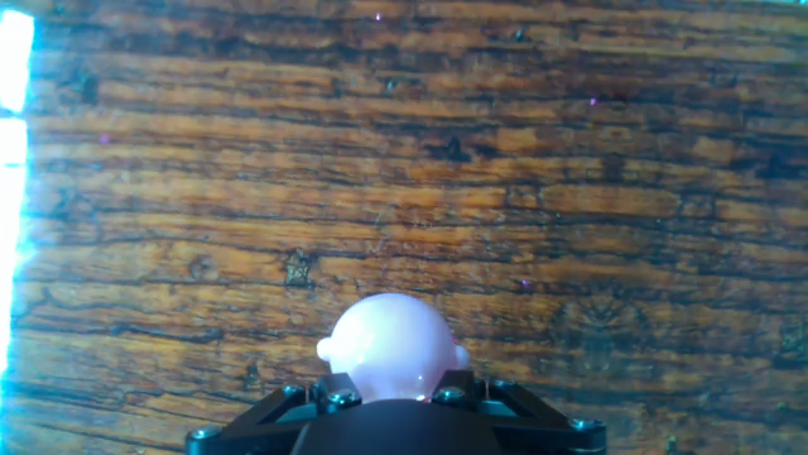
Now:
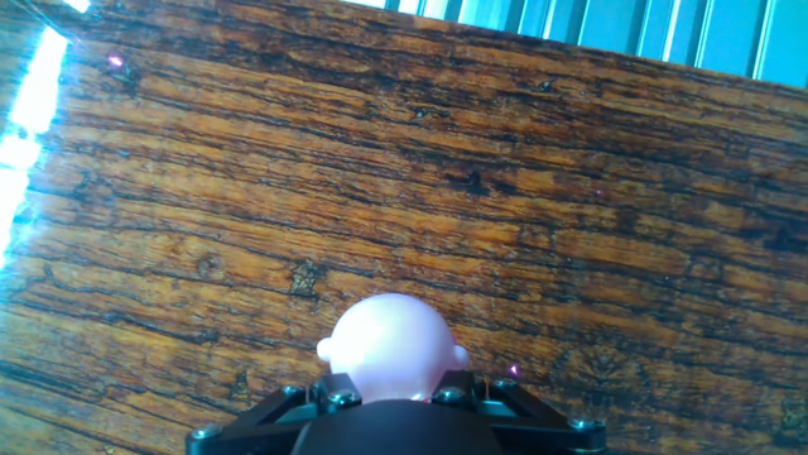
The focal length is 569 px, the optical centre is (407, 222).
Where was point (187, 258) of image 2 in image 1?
[178, 263]
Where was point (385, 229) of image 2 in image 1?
[371, 209]
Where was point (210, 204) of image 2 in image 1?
[191, 206]
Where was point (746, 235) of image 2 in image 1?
[737, 167]
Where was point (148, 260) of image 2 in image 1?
[141, 270]
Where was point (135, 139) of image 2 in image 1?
[105, 150]
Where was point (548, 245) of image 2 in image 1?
[536, 204]
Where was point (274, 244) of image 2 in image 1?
[262, 238]
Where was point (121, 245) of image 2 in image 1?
[112, 259]
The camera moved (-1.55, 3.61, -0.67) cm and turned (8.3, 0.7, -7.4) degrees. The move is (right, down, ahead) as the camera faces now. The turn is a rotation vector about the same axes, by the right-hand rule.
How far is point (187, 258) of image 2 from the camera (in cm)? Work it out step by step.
In image 1: (178, 263)
Lens distortion: small
Corrected for the turn = (178, 263) rotated by (-8.3, -0.7, 7.4) degrees = (157, 316)
Parallax in y = 316 - 258 = 58 px
Pixels from centre = 316 - 222 = 94 px
Depth = (focal length * move down - pixels from centre * move ahead) / parallax = (569 * 3.61 - 94 * (-0.67)) / 58 = (2054.09 - (-62.98)) / 58 = 2117.07 / 58 = 36.5 cm
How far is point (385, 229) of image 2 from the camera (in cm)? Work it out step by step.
In image 1: (371, 209)
Lens distortion: small
Corrected for the turn = (371, 209) rotated by (-8.3, -0.7, 7.4) degrees = (360, 287)
Parallax in y = 287 - 229 = 58 px
Pixels from centre = 287 - 222 = 65 px
Depth = (focal length * move down - pixels from centre * move ahead) / parallax = (569 * 3.61 - 65 * (-0.67)) / 58 = (2054.09 - (-43.55)) / 58 = 2097.64 / 58 = 36.2 cm
